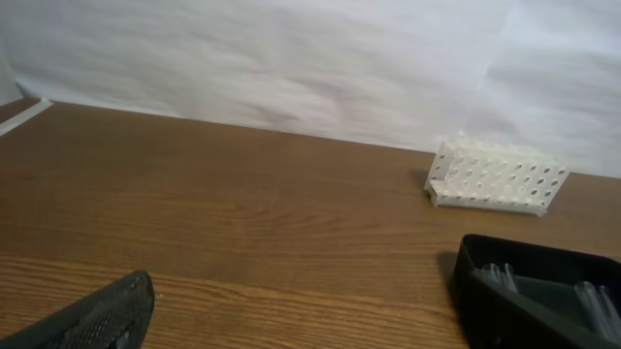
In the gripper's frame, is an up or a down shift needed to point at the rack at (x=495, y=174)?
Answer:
down
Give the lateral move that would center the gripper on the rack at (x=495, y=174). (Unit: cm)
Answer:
26.4 to the right
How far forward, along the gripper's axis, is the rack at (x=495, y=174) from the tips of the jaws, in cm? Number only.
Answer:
33.8
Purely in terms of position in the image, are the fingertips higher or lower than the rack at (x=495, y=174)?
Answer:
lower
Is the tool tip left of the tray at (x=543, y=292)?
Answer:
yes
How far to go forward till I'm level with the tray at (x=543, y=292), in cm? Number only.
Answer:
18.6
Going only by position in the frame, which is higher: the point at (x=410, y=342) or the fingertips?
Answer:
the fingertips
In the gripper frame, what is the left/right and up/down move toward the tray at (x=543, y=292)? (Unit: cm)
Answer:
25.8 to the right, 19.2 down
